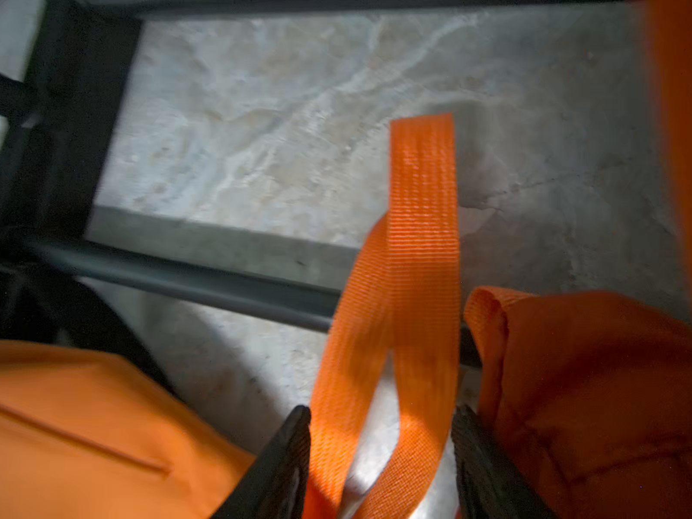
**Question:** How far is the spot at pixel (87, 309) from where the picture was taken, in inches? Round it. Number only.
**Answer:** 7

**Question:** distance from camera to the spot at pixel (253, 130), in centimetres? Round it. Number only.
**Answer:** 19

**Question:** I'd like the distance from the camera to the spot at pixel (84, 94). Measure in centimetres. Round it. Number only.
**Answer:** 22

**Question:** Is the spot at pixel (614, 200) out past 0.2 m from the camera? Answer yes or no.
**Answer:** No.

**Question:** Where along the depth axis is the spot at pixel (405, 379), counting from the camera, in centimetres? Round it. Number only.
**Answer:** 11

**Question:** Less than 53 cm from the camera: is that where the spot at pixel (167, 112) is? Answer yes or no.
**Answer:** Yes.

